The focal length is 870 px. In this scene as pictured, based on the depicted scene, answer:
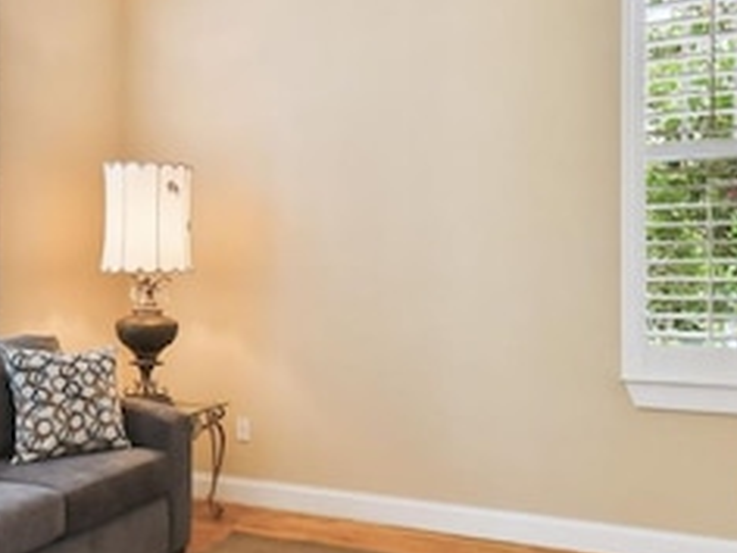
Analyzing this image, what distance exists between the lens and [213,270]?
4.53m

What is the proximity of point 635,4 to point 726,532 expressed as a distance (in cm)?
219

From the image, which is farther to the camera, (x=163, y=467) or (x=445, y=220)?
(x=445, y=220)

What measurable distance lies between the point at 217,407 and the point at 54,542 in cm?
152

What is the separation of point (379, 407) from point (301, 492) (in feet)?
1.98

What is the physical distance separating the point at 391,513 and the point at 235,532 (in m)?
0.75

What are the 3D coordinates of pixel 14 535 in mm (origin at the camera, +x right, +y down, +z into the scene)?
(-1075, 782, 2501)

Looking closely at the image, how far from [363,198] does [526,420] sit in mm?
1279

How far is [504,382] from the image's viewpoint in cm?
399

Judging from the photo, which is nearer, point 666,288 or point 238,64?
point 666,288

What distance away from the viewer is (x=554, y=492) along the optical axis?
154 inches

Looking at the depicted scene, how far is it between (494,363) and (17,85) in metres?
2.54

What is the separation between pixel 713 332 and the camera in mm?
3637

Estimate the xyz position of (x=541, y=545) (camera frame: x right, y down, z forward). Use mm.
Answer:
(739, 1187, 3900)

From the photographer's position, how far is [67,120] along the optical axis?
4.27 meters

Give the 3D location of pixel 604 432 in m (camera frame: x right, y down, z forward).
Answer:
(0.98, 0.67, 3.83)

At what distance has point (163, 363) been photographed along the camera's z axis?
4549mm

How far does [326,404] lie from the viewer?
4297 millimetres

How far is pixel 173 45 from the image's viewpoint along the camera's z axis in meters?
4.62

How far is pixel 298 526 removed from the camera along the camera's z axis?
4.10m
